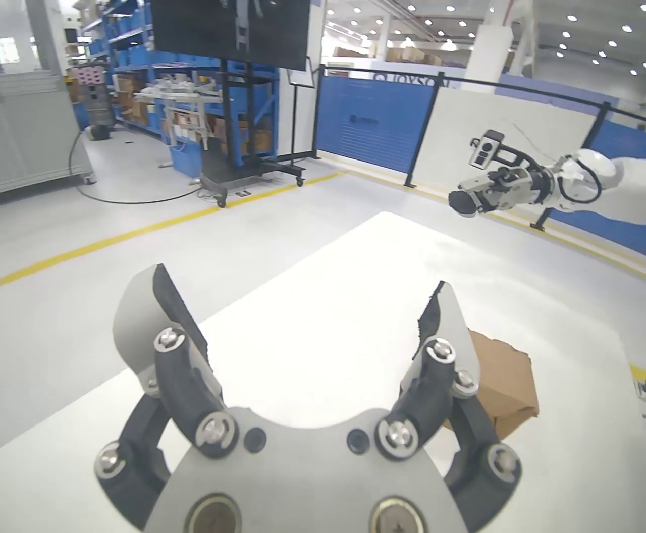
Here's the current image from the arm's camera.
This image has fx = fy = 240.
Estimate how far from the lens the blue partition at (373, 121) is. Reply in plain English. 2.98 m or so.
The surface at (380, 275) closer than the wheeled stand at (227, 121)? yes
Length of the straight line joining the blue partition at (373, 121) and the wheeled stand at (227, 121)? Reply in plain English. 1.86 m or so.
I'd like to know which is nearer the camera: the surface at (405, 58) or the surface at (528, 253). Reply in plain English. The surface at (528, 253) is in front.
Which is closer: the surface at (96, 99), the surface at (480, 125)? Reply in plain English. The surface at (480, 125).
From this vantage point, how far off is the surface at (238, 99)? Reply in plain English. Estimated at 2.21 m.
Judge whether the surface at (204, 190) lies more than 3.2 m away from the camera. no
